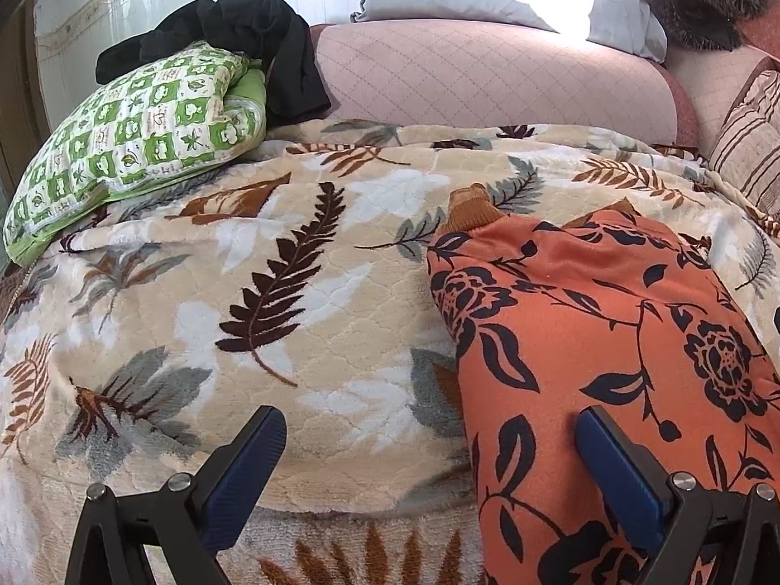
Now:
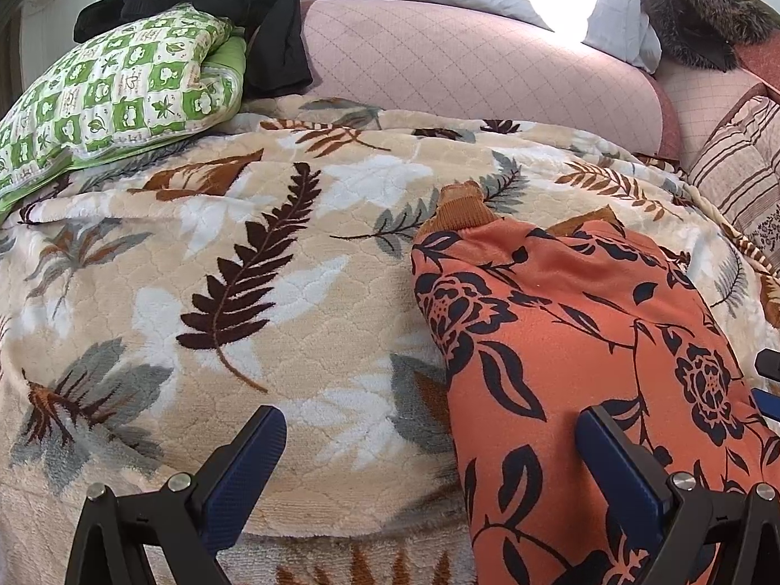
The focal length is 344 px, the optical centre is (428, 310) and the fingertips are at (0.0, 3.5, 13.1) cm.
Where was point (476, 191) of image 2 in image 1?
[482, 192]
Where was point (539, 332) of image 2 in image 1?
[537, 313]
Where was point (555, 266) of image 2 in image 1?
[564, 257]
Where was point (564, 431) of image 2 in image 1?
[559, 402]
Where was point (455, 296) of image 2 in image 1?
[462, 288]
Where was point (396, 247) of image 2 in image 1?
[416, 253]
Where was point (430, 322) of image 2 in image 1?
[443, 315]
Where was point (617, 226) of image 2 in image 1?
[628, 215]
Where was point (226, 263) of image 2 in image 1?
[260, 276]
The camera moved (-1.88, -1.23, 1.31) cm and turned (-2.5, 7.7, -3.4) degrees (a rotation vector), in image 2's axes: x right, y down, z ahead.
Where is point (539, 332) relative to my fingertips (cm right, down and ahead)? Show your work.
Same point in image 1: (537, 313)
Lens distortion: small
With the camera's turn undone = (537, 313) rotated by (2.5, -7.7, 3.4) degrees = (488, 303)
Parallax in x = 488 - 539 = -51 px
Pixels from centre = 488 - 428 = 60 px
Depth = (focal length * move right - pixels from centre * move ahead) / parallax = (344 * (-1.88) - 60 * 1.31) / (-51) = (-646.72 - 78.6) / (-51) = -725.32 / (-51) = 14.2 cm
Right of the camera ≈ 4.8 cm
Down from the camera ≈ 1.0 cm
From the fingertips = (right, down, depth) - fingertips = (4.8, 1.0, 14.2) - (0.0, 3.5, 13.1) = (4.8, -2.5, 1.1) cm
Between the fingers? no
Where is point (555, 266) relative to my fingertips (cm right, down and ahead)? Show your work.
Same point in image 1: (564, 257)
Lens distortion: small
With the camera's turn undone = (564, 257) rotated by (2.5, -7.7, 3.4) degrees = (517, 251)
Parallax in x = 517 - 555 = -38 px
Pixels from centre = 517 - 428 = 89 px
Depth = (focal length * move right - pixels from centre * move ahead) / parallax = (344 * (-1.88) - 89 * 1.31) / (-38) = (-646.72 - 116.59) / (-38) = -763.31 / (-38) = 20.1 cm
Right of the camera ≈ 7.8 cm
Down from the camera ≈ -2.7 cm
From the fingertips = (right, down, depth) - fingertips = (7.8, -2.7, 20.1) - (0.0, 3.5, 13.1) = (7.8, -6.2, 7.0) cm
Between the fingers? no
